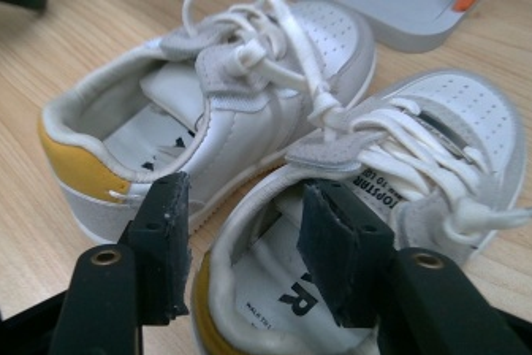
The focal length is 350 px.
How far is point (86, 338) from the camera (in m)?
0.05
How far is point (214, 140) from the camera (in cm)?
10.8
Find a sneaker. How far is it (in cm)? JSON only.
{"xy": [197, 106], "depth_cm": 11.9}
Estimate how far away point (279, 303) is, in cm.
10.8
